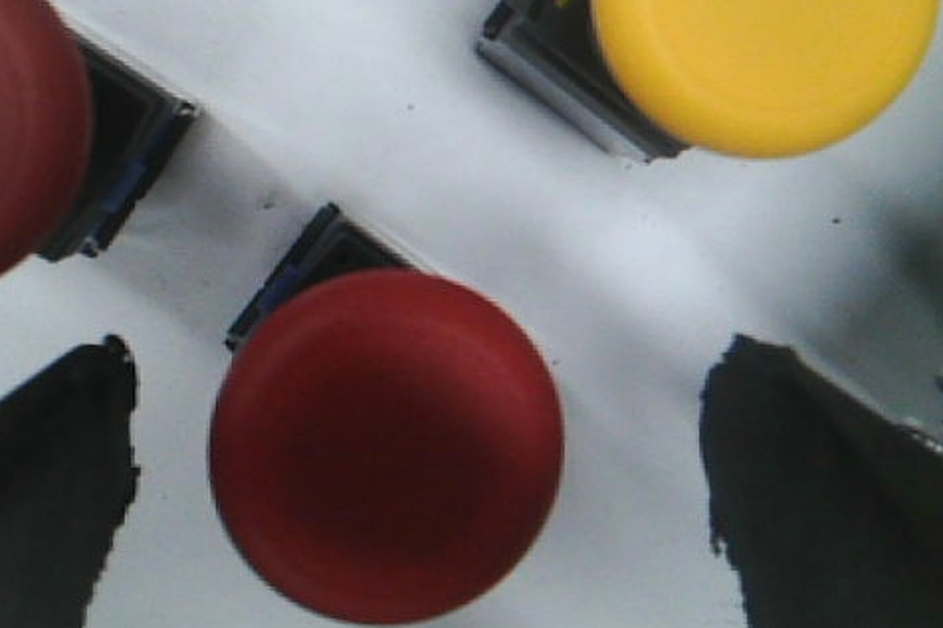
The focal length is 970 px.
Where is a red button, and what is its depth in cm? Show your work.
Location: (389, 426)
Edges: (330, 616), (442, 279)
Apparent size = sqrt((442 - 330)**2 + (616 - 279)**2) = 355 px
Actual size ~ 3.8 cm
Distance from the camera = focal length * actual size / apparent size = 970 * 3.8 / 355 = 10.4 cm
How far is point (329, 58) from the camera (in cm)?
17.4
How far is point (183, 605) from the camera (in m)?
0.178
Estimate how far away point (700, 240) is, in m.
0.183
